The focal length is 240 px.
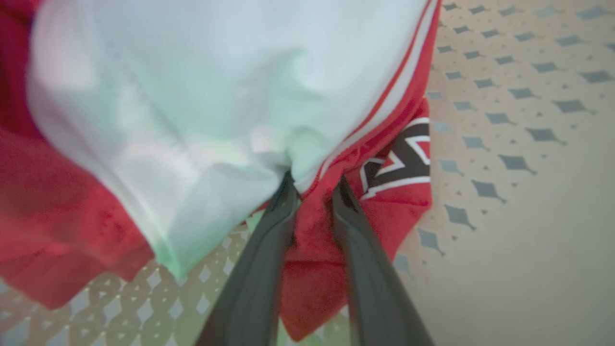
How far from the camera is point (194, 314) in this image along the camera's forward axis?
10.9 cm

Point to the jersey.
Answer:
[394,212]

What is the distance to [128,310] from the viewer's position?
98mm

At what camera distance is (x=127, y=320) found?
96mm

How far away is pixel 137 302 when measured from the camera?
0.10 metres

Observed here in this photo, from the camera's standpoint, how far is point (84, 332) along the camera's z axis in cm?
8.5
